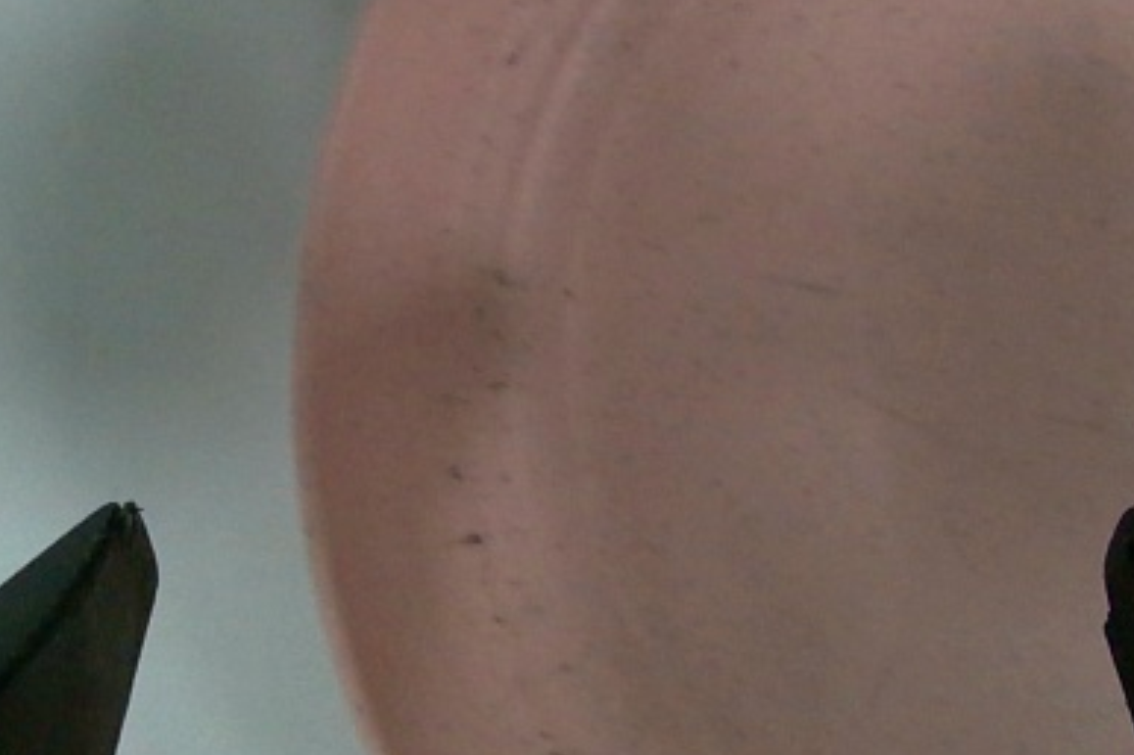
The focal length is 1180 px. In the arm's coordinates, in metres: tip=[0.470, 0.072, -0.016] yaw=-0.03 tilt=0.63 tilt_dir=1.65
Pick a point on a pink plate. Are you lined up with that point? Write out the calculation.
Pink plate: pixel (879, 286)
Where the gripper would land if lowered vertically: (590, 472)
Gap right in the picture ≈ 0.038 m
Gap up in the picture ≈ 0.025 m
Picture right, in the arm's axes = (cos(yaw), sin(yaw)) = (cos(-0.03), sin(-0.03)) = (1.000, -0.030)
Picture up, in the arm's axes = (-sin(yaw), cos(yaw)) = (0.030, 1.000)
Move = gap right * picture right + gap up * picture up = 0.038 * (1.000, -0.030) + 0.025 * (0.030, 1.000) = (0.039, 0.024) m
Target = tip + move = (0.470, 0.072) + (0.039, 0.024) = (0.509, 0.096) m
Distance to move = sqrt(0.039^2 + 0.024^2) = 0.046 m
Lined up (within 0.02 m)? 0.046 >= 0.02, so no
